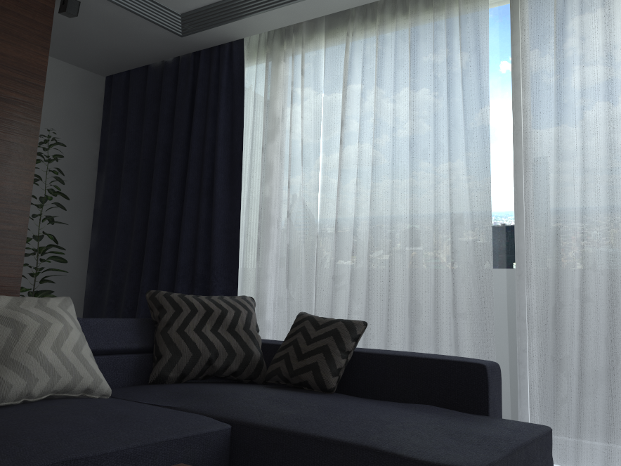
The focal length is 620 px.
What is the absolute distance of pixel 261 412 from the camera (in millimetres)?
2274

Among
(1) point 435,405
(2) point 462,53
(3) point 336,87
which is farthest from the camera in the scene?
(3) point 336,87

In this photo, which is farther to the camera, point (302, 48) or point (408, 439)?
point (302, 48)

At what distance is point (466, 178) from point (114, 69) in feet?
10.4

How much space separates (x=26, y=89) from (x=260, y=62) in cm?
159

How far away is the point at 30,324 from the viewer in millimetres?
2317

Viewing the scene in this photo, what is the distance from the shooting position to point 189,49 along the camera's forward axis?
15.0 ft

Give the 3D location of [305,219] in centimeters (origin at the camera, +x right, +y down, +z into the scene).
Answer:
(-3, -9, 397)

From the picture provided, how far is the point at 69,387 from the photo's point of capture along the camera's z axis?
232 centimetres

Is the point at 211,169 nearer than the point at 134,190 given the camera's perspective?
Yes

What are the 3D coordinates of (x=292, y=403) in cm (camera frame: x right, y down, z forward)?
(-7, 65, 241)

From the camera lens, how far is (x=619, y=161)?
9.56ft

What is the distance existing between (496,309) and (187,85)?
2762mm

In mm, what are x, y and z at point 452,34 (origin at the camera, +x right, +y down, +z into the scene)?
(817, -1136, 3501)

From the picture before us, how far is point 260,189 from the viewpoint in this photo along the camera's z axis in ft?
13.7

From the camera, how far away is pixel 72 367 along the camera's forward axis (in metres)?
2.35

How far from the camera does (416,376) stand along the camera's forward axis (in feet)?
9.00

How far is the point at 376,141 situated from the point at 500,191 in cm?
78

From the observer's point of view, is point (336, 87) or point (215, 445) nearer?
point (215, 445)

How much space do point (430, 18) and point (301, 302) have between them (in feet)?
6.29

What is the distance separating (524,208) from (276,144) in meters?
1.77

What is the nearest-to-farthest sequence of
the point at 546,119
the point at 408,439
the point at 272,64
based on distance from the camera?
1. the point at 408,439
2. the point at 546,119
3. the point at 272,64

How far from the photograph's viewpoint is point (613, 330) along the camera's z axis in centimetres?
284
